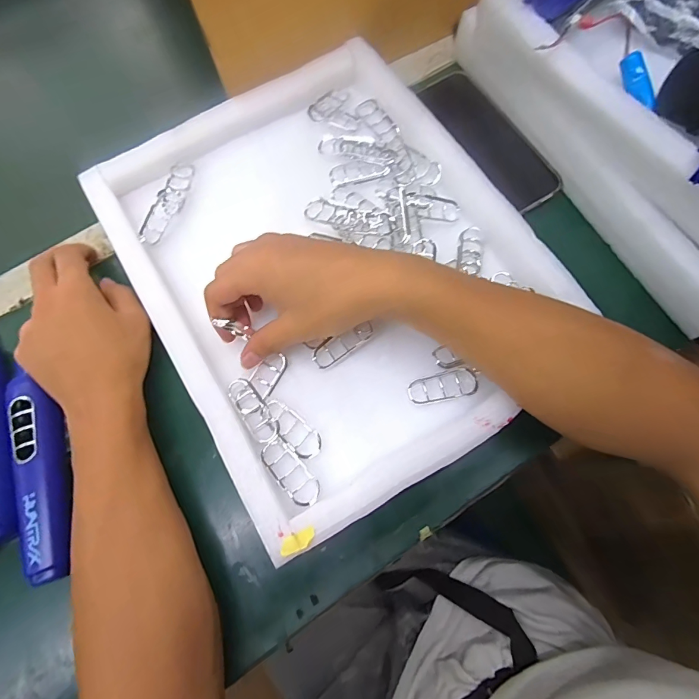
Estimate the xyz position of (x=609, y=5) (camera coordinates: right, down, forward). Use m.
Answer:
(0.207, -0.274, 0.321)

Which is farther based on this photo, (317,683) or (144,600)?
(317,683)

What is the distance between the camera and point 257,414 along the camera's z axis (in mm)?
299

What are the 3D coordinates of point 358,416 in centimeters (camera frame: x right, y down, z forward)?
(0.6, 4.9, 29.7)

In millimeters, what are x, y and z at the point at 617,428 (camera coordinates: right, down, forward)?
(162, 48, 242)

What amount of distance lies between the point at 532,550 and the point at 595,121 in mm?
608

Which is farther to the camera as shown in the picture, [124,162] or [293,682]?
[293,682]

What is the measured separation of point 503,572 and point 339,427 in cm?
31.1

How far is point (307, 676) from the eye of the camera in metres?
0.412

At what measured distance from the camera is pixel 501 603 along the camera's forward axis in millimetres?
433

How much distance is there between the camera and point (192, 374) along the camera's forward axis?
288 mm

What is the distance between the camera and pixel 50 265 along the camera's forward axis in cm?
31.4

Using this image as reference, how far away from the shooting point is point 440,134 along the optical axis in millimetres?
341

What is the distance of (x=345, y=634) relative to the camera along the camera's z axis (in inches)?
17.19

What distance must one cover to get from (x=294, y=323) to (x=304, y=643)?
365mm

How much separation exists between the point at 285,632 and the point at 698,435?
292mm

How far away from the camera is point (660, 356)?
0.798 ft

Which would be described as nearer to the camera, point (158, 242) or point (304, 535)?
point (304, 535)

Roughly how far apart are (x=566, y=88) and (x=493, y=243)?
0.129 meters

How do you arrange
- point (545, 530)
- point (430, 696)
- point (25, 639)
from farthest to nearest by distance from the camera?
point (545, 530), point (430, 696), point (25, 639)

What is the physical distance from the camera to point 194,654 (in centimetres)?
24.0

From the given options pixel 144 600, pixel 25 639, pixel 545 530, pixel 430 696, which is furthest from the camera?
pixel 545 530

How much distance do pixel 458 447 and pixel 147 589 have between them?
0.212 metres
